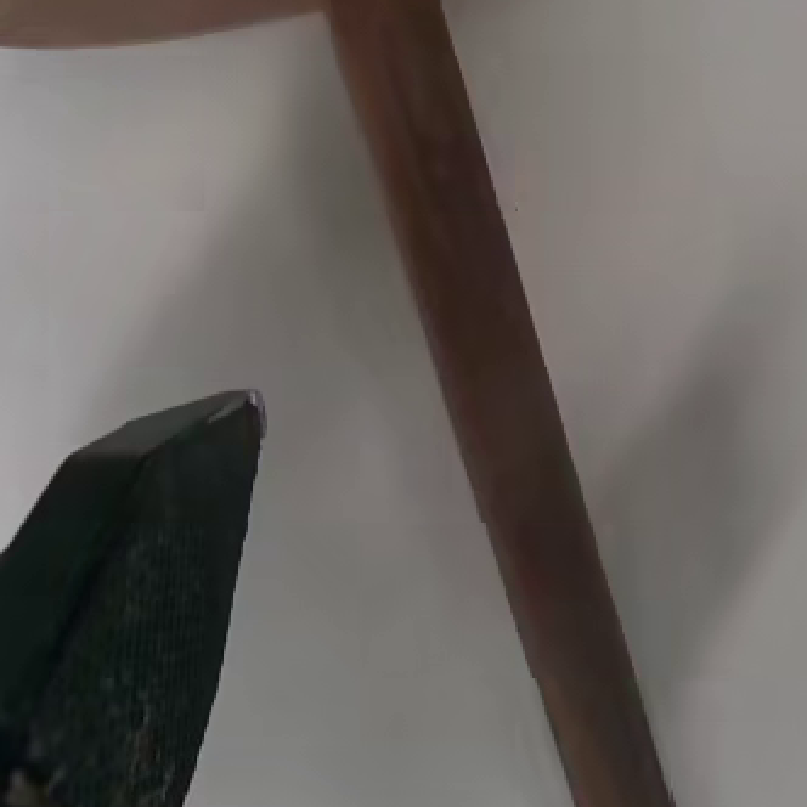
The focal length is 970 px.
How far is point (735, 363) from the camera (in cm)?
14.7
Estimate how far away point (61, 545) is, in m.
0.067
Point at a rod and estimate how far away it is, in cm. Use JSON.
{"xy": [482, 385], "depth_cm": 10.9}
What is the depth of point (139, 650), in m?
0.070
